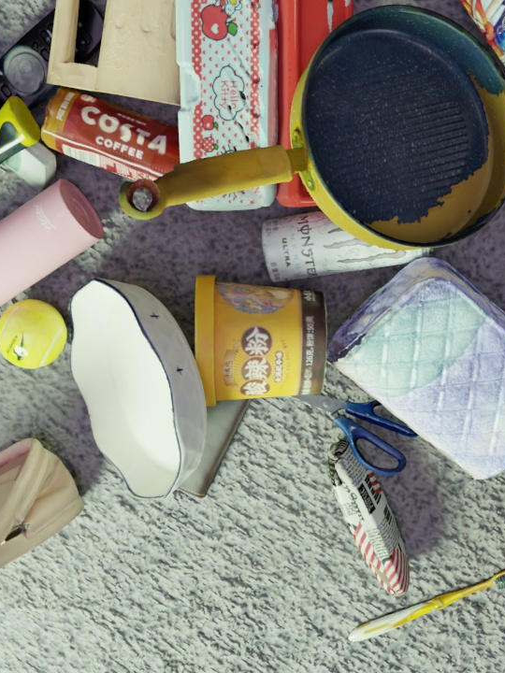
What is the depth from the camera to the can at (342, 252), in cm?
76.3
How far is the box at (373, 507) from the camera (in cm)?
82.9
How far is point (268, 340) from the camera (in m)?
0.715
